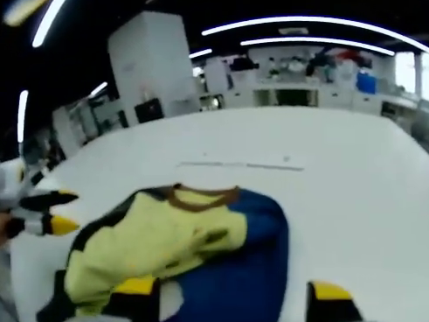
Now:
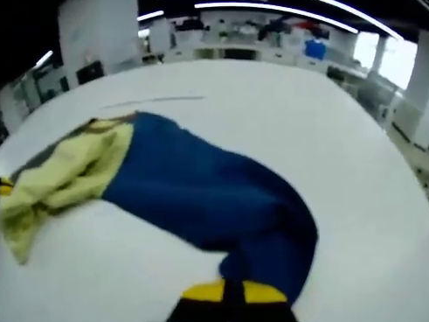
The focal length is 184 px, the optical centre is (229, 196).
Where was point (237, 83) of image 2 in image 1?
[325, 145]
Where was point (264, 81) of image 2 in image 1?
[348, 141]
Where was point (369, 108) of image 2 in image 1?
[423, 143]
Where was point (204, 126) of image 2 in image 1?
[318, 216]
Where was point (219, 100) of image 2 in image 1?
[319, 173]
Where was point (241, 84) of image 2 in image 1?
[330, 147]
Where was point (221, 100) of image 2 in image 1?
[321, 173]
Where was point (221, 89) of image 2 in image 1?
[314, 155]
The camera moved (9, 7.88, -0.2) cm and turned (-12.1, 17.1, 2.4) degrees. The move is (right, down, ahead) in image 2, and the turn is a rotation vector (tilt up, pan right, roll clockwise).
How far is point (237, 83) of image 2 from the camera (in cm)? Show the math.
Same point in image 1: (325, 145)
Lens distortion: too large to triangulate
Depth by eye: about 43.0 cm
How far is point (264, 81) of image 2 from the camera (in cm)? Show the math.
Same point in image 1: (348, 141)
Lens distortion: too large to triangulate
Depth by eye: about 45.6 cm
